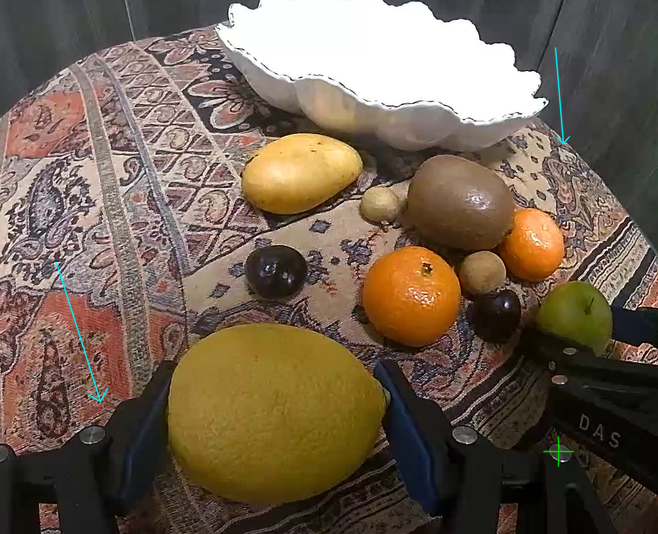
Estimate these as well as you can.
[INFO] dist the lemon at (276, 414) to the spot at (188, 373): 1.0 inches
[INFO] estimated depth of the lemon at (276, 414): 2.9 inches
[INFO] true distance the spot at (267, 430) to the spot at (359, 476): 3.3 inches
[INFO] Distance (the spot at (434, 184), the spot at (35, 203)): 10.4 inches
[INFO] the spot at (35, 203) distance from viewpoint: 7.3 inches
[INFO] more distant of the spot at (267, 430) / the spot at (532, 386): The spot at (532, 386)
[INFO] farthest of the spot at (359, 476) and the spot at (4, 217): The spot at (4, 217)
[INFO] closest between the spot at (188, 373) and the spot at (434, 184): The spot at (188, 373)
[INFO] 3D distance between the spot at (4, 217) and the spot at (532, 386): 14.3 inches
